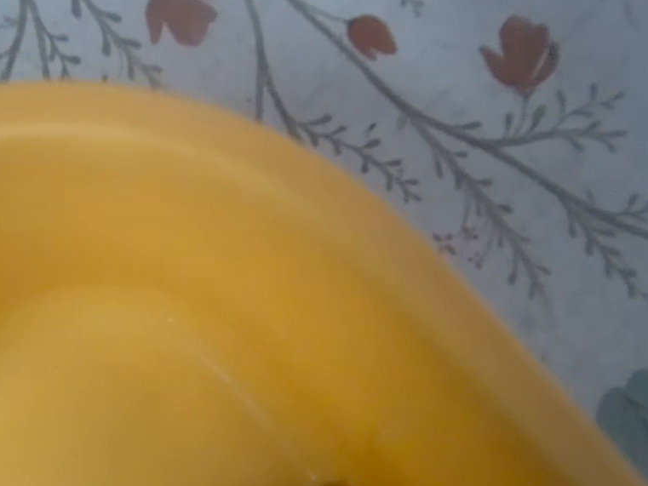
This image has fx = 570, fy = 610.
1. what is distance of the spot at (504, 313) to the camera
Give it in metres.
~0.138 metres
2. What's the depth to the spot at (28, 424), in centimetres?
~10.0 centimetres
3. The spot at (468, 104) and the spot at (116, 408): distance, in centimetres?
~9.9 centimetres
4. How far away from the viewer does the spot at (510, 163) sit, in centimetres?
~14.5 centimetres
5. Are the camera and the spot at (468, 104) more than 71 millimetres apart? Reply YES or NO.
YES
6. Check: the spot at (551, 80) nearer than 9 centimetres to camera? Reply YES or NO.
NO
